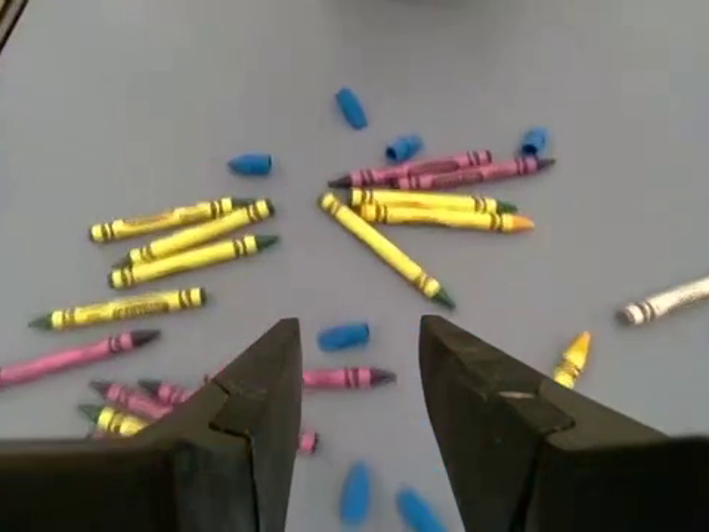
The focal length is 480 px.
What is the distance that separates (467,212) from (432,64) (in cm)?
10.5

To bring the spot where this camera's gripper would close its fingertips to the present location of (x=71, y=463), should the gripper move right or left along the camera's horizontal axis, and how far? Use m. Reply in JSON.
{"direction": "left", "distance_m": 0.022}

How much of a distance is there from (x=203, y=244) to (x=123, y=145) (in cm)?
8.5

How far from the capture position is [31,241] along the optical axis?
9.93 inches

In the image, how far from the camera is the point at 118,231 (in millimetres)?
249

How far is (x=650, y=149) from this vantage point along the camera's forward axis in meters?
0.28

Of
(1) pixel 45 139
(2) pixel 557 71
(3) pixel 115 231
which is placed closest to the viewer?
(3) pixel 115 231

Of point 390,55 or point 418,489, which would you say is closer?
point 418,489

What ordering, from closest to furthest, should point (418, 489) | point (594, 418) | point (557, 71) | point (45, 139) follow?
point (594, 418) → point (418, 489) → point (45, 139) → point (557, 71)

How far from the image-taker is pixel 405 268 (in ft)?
0.81

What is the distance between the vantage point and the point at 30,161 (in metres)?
0.27

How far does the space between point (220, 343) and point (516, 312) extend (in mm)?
149

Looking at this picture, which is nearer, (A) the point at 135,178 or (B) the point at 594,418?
(B) the point at 594,418

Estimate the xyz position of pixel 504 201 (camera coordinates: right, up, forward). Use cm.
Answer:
(8.1, 3.5, 26.7)

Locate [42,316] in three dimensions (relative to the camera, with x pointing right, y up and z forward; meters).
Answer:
(-0.164, -0.027, 0.238)

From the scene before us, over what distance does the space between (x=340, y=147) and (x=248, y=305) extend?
106mm

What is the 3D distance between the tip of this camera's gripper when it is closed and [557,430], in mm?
54

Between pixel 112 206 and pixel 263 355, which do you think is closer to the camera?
pixel 263 355

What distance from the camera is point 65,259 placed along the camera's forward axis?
24.9cm

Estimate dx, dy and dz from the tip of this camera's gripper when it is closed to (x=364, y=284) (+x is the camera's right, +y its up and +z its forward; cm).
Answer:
(0.3, 0.9, 14.0)

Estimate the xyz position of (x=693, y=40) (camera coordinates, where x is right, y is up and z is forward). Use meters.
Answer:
(0.209, 0.139, 0.311)

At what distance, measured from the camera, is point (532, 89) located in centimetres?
29.6

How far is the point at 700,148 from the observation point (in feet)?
0.93

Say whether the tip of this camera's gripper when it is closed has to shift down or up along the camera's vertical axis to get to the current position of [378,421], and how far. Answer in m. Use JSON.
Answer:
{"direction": "down", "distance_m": 0.055}

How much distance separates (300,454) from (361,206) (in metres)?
0.13

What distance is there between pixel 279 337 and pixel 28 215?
243 millimetres

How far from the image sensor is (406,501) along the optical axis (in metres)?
0.21
